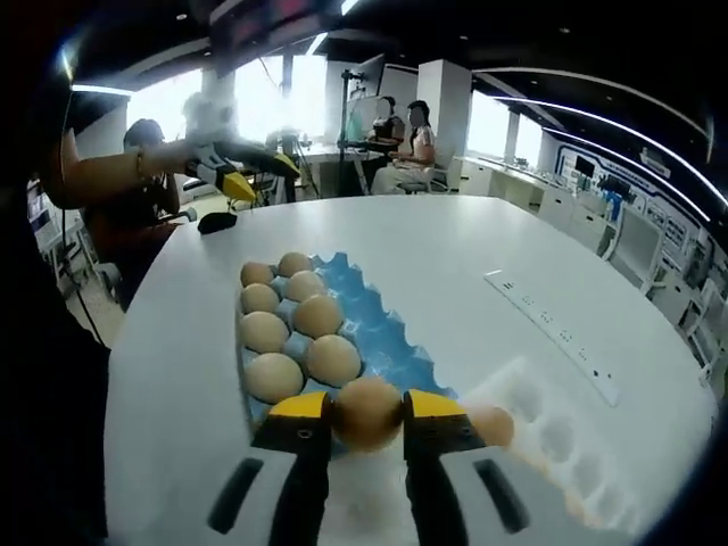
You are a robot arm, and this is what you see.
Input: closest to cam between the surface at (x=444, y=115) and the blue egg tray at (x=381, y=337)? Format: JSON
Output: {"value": "blue egg tray at (x=381, y=337)"}
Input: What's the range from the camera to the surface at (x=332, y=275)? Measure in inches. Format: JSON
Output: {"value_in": 12}
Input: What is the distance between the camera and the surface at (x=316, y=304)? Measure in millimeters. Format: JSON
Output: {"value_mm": 197}
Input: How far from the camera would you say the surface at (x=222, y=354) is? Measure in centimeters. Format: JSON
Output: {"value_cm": 21}
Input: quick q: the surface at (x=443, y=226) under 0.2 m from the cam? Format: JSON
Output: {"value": false}
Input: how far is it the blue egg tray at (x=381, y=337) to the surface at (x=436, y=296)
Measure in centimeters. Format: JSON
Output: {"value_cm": 13}
